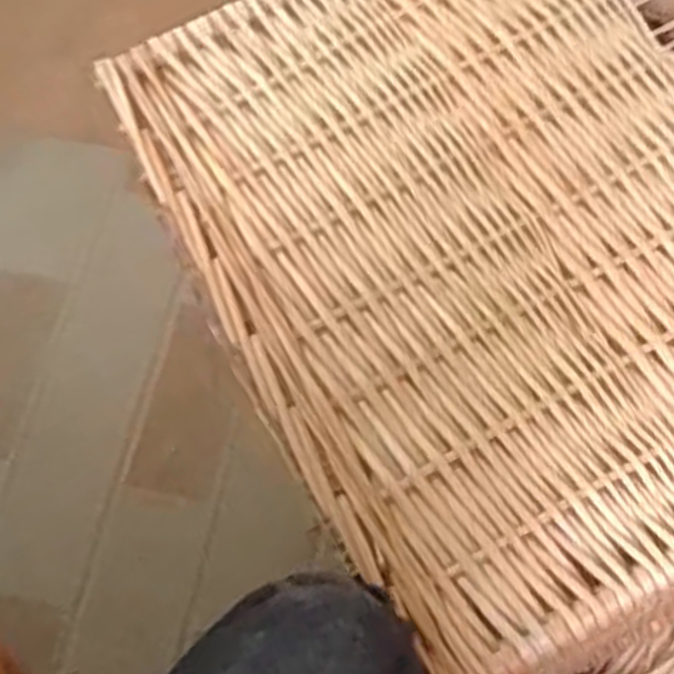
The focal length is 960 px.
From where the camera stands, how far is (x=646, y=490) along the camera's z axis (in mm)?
533

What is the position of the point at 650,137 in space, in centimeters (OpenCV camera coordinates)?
(20.8, -13.1, 64.2)

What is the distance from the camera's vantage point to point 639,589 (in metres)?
0.507

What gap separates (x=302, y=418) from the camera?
584mm

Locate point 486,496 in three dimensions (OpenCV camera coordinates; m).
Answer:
(0.086, 0.092, 0.544)

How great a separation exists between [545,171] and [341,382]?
0.646 ft

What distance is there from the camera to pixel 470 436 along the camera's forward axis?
0.562 metres

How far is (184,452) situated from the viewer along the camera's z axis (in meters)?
0.917

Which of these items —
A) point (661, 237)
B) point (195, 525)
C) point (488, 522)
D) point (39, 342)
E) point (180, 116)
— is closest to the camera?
point (488, 522)

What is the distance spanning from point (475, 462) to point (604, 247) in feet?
0.551

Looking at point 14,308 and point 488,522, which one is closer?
point 488,522

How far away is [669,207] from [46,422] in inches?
24.01

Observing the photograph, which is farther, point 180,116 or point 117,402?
point 117,402

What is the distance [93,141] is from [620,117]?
0.631 meters

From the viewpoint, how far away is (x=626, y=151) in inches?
25.19

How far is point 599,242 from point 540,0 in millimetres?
197

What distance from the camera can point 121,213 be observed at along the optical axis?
1049 mm

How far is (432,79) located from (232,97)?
0.138m

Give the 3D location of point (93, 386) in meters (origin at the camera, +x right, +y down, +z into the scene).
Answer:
(-0.236, 0.051, 0.953)

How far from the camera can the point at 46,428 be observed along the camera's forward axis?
0.935 metres

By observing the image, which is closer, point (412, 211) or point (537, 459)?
point (537, 459)

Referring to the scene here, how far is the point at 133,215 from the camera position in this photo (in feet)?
3.436

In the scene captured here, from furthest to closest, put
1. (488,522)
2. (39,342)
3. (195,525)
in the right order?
1. (39,342)
2. (195,525)
3. (488,522)
